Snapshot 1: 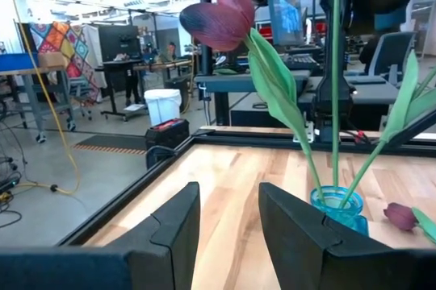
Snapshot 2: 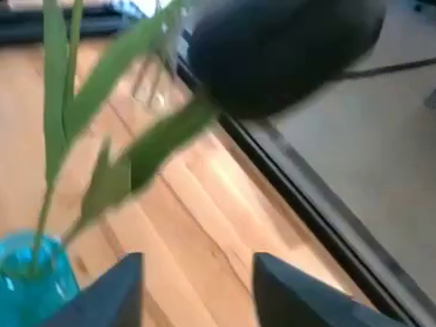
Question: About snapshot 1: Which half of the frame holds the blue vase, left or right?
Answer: Right

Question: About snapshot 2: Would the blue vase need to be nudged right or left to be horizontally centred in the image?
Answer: Right

